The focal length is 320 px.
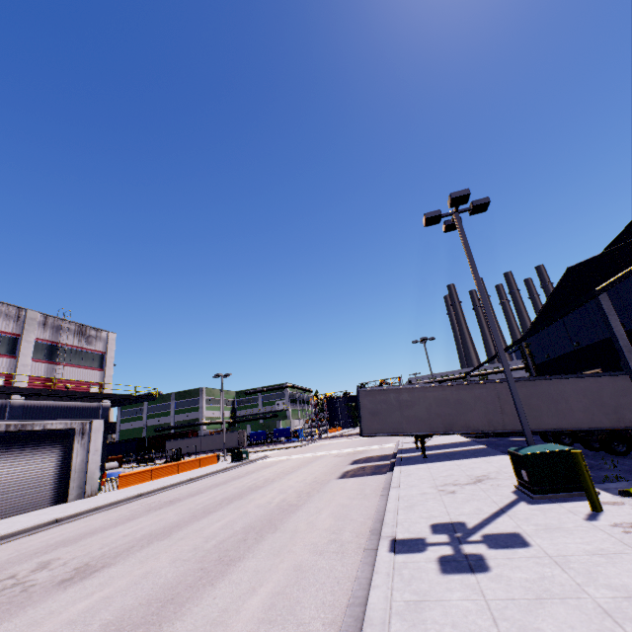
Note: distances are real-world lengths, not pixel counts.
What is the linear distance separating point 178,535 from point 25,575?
12.4 feet

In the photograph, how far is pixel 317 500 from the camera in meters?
12.4

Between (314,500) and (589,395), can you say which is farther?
(589,395)

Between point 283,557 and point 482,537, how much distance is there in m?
4.32

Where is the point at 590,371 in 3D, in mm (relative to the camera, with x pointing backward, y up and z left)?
(-22203, -3920, -19254)

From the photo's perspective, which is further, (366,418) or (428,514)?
(366,418)

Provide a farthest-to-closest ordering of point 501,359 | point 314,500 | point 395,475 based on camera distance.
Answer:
1. point 395,475
2. point 314,500
3. point 501,359

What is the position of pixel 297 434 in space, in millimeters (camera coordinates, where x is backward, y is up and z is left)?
(-78812, -29432, 4556)

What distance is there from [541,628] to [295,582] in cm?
413

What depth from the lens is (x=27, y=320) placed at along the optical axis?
26578mm

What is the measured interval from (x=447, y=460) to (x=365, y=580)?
1194cm

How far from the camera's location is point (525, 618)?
377 centimetres

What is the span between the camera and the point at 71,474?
2003 cm

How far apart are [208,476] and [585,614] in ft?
86.2

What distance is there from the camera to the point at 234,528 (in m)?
10.1

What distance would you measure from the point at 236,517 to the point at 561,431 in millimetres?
16208

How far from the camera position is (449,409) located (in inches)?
701

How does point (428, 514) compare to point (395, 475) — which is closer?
point (428, 514)

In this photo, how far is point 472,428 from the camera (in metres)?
17.2

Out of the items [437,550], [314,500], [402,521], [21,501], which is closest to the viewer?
[437,550]

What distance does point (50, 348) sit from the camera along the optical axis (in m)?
28.3

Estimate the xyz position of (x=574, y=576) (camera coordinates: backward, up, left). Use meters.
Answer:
(-4.49, -3.70, -3.67)

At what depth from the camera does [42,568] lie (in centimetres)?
883
